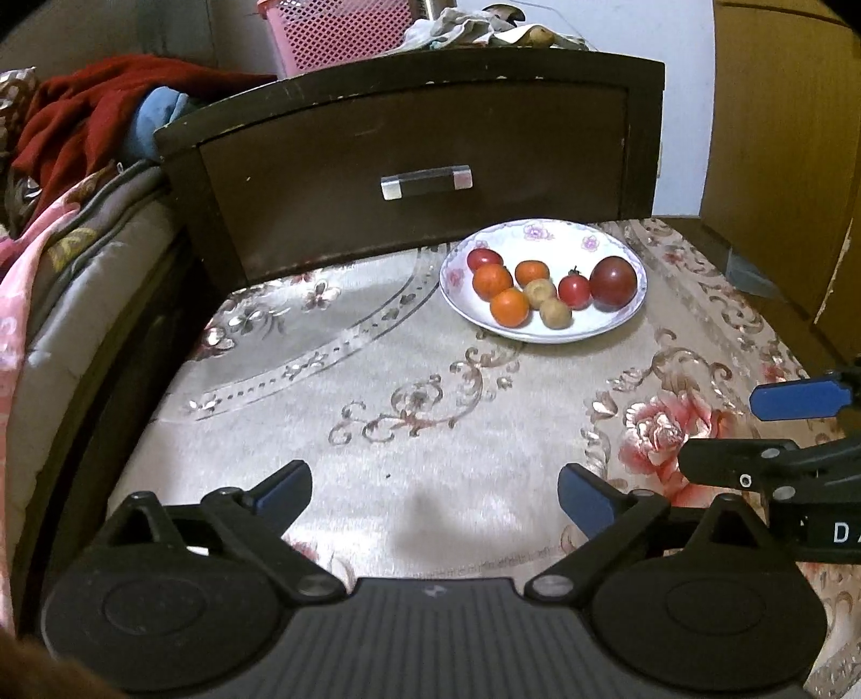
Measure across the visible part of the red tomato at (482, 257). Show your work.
Physical span: about 3.1 cm
Endpoints: (466, 262), (498, 253)
Span in the image = sqrt((498 - 466)^2 + (262 - 253)^2) = 33 px
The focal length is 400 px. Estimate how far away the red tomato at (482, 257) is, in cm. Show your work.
Distance from the camera = focal length * physical span / span in the image = 400 * 3.1 / 33 = 37.6 cm
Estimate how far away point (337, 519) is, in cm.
23.5
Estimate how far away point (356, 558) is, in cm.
21.6
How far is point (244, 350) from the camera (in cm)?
35.9
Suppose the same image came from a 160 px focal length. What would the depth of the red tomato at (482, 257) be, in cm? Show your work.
Distance from the camera = focal length * physical span / span in the image = 160 * 3.1 / 33 = 15.0 cm
